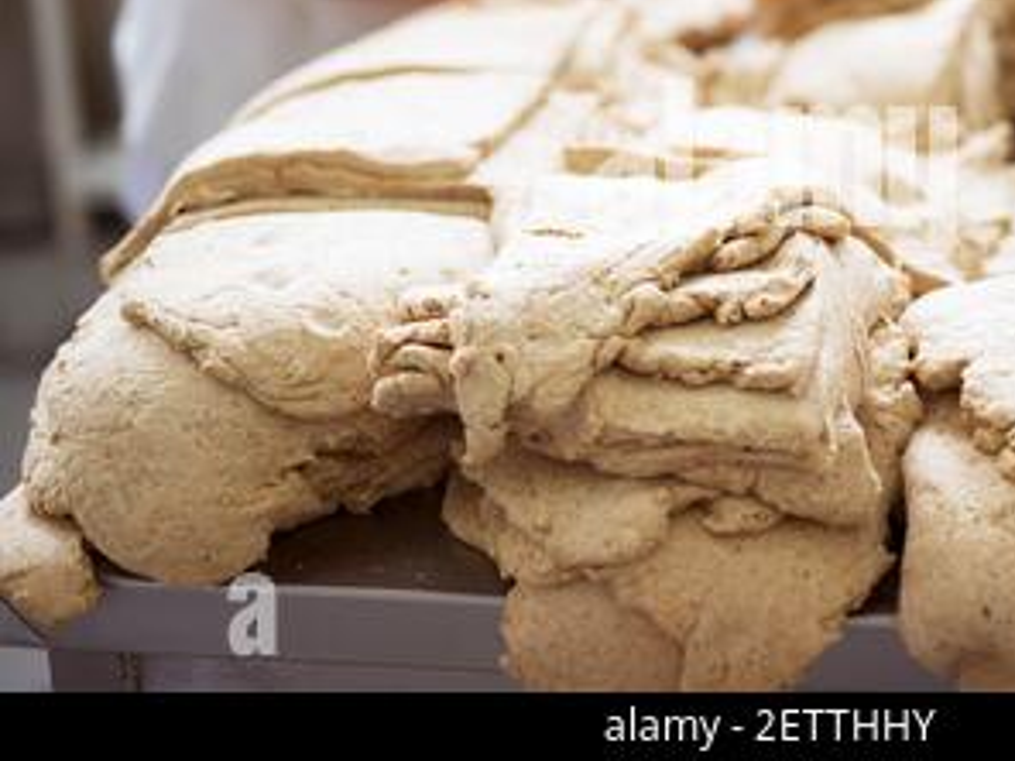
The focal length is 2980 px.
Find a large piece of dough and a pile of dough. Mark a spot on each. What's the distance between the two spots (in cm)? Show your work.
Large piece of dough: at (351, 149), depth ≈ 223.9 cm
Pile of dough: at (670, 423), depth ≈ 183.9 cm
Gap across the image ≈ 30.9 cm
Depth gap = 223.9 - 183.9 = 40.0 cm
Distance = √(gap across the image² + depth gap²) = √(30.9² + 40.0²) = 50.5 cm
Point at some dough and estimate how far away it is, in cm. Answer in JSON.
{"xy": [642, 289], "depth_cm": 187.4}
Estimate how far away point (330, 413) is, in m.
1.978
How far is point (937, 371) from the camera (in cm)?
197.7
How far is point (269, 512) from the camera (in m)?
1.974
